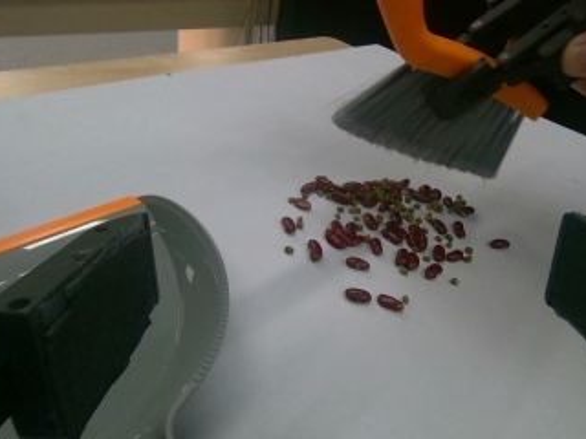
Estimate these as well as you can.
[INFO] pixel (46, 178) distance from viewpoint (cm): 26.9
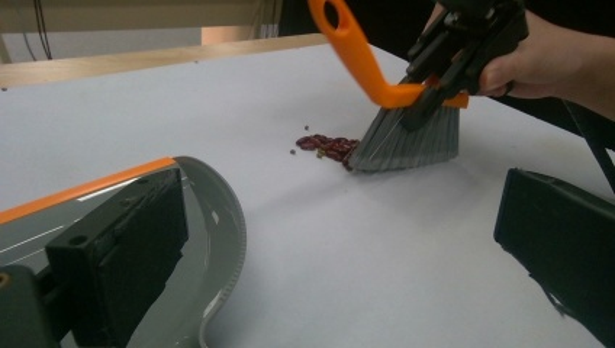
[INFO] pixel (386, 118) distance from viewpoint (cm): 28.0
